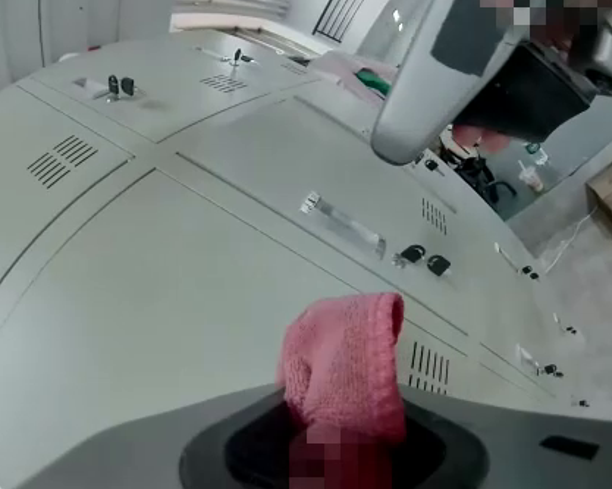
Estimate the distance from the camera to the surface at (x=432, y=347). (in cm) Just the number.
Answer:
20.5
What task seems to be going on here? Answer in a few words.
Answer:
Wiping metal lockers
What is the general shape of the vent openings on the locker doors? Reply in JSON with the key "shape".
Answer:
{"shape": "narrow slits"}
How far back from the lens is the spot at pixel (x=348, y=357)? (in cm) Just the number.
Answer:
7.2
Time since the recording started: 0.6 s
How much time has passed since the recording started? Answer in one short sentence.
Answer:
0.6 seconds have passed since the recording started.
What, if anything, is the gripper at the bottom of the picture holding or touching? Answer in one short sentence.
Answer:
It is holding a pink cloth.
